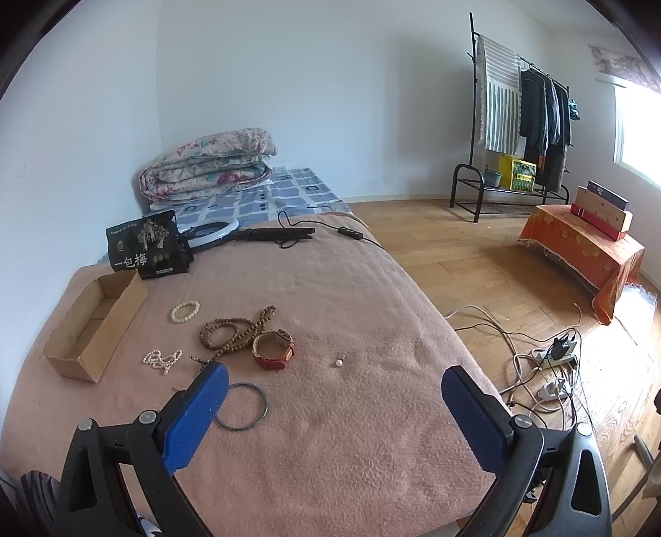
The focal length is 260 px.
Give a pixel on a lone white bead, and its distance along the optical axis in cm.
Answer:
(339, 362), 32.4 cm

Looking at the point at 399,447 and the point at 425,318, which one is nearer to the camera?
the point at 399,447

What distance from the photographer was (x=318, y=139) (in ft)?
5.375

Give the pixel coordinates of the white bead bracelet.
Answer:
(185, 311)

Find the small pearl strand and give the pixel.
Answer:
(162, 360)

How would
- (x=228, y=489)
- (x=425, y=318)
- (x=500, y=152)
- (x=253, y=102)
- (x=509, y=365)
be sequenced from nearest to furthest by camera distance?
(x=228, y=489) < (x=425, y=318) < (x=509, y=365) < (x=253, y=102) < (x=500, y=152)

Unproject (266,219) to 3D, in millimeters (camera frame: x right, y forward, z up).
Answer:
(-212, 830, 166)

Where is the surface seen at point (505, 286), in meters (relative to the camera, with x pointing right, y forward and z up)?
(0.791, 0.975, -0.068)

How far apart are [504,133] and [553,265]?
3.452 ft

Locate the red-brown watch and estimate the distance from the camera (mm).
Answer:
(273, 352), 344 mm

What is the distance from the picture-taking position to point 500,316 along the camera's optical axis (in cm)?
82.0

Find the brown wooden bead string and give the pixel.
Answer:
[235,333]

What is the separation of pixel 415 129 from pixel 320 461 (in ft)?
6.886

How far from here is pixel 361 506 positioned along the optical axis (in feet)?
0.537

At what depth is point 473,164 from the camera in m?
1.725

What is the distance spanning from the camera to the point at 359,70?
1.419 metres

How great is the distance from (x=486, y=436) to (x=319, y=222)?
0.710 m

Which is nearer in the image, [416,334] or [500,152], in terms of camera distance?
[416,334]

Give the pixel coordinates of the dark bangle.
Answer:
[241,406]

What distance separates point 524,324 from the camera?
76.7 centimetres

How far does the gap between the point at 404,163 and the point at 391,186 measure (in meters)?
0.214

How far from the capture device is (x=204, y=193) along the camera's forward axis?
1.189 m

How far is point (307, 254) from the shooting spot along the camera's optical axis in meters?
0.581
